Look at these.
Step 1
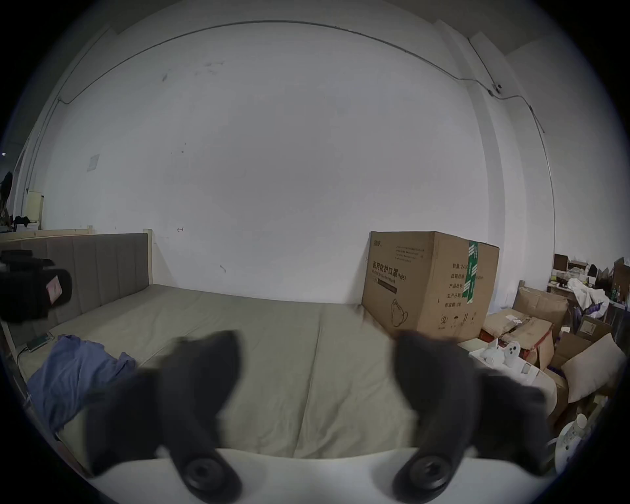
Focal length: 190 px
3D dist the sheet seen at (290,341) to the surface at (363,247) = 0.76 m
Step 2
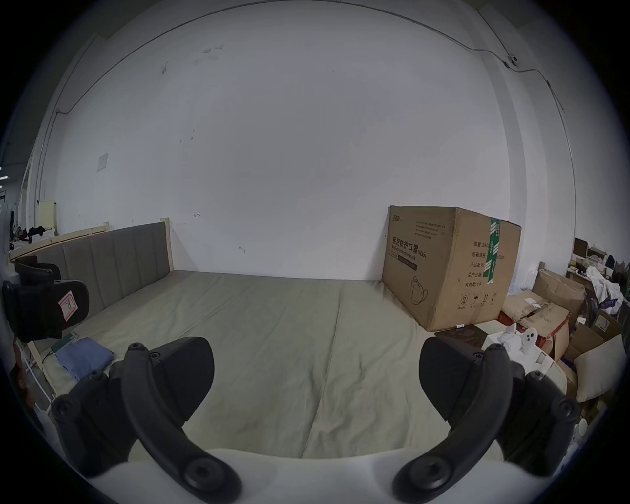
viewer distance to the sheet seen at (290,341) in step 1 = 0.67 m
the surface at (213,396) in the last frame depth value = 0.31 m
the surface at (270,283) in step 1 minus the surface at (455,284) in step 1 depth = 0.51 m
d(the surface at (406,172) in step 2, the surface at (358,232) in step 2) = 0.51 m
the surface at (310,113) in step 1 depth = 1.04 m
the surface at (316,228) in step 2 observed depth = 1.12 m
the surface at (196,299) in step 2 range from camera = 0.76 m
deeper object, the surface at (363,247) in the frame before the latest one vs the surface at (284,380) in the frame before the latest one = the surface at (363,247) in the frame before the latest one
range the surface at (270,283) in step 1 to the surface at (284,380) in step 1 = 0.73 m
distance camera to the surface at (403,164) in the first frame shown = 1.14 m
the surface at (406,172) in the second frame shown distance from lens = 1.04 m
